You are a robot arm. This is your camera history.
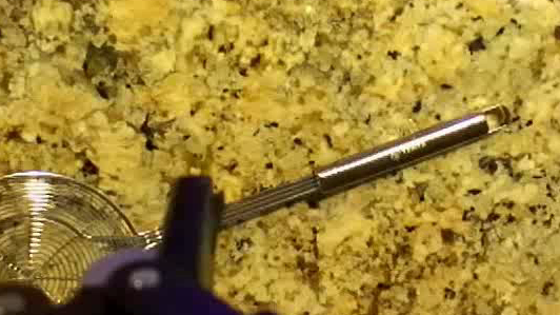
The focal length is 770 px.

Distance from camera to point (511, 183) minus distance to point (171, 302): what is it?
by 0.417 m

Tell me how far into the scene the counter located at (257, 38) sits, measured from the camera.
It's 0.505 m away.

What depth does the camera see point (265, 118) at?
About 0.513 m.

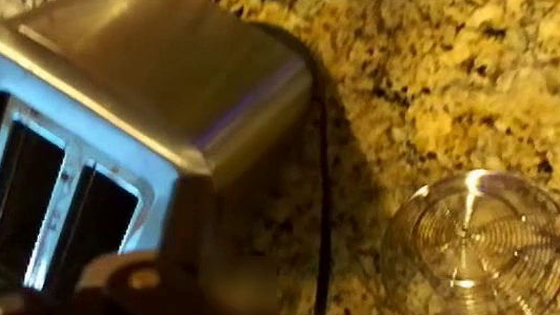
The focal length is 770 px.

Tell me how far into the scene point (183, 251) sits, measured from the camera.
That's 0.128 m.

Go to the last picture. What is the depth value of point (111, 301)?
Estimated at 0.112 m.

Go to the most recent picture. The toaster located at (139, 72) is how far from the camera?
0.483 m or so.

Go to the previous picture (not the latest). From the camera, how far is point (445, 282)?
Maybe 0.534 m.

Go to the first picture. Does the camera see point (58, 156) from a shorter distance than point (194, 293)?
nope

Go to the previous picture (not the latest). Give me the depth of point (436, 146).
0.507 m, roughly.

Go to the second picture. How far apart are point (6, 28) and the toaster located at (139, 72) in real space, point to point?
About 0.082 m, straight-line.

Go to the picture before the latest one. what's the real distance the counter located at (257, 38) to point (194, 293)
Close to 0.403 m.

